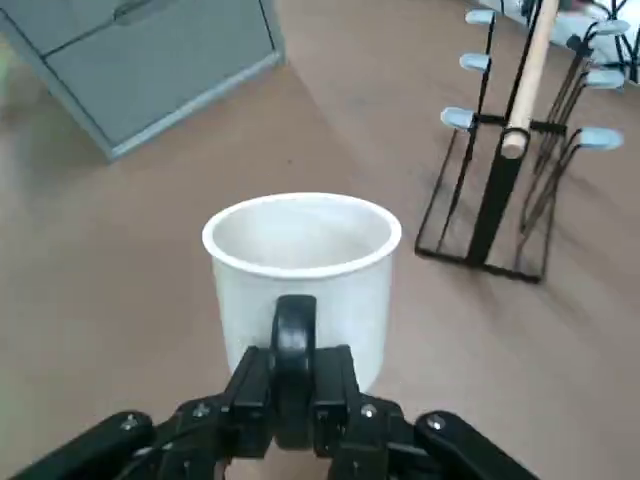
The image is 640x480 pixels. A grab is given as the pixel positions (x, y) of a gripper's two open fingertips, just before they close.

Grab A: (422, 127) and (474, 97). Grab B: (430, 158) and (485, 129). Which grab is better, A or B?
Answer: B

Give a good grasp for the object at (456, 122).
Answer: [[430, 165], [480, 121]]

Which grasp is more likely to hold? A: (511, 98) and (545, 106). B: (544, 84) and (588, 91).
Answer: B

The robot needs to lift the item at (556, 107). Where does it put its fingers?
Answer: [[549, 93], [574, 98]]

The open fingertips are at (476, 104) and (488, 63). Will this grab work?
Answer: Yes

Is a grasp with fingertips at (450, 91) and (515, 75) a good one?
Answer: No

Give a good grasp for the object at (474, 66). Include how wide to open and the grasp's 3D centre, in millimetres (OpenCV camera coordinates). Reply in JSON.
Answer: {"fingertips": [[447, 82], [498, 90]], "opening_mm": 47, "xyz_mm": [142, -150, 366]}

